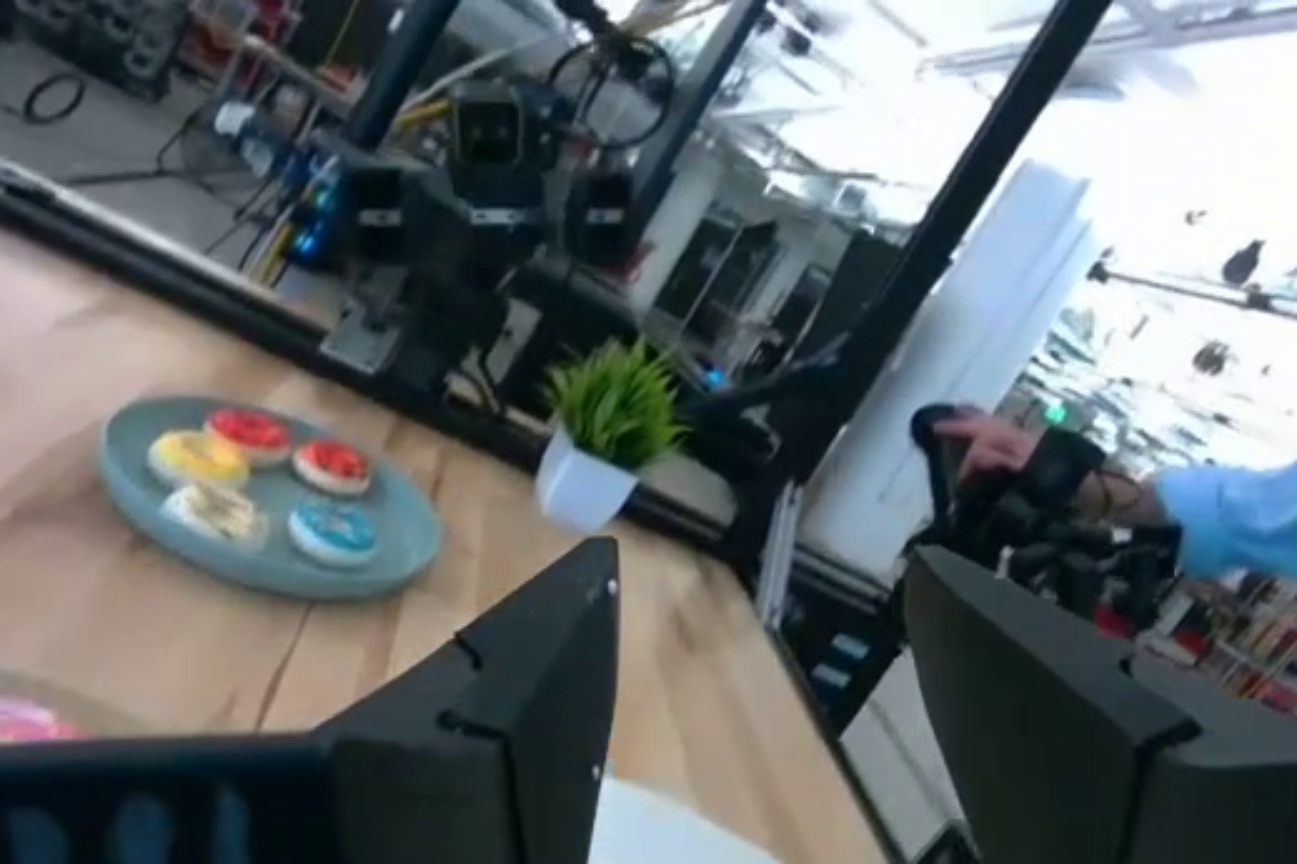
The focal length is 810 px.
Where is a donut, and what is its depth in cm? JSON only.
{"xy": [329, 527], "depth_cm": 42.4}
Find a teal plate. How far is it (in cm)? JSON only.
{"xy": [274, 567], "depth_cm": 37.9}
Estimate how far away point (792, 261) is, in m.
3.687
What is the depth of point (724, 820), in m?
0.416
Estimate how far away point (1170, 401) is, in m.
3.890
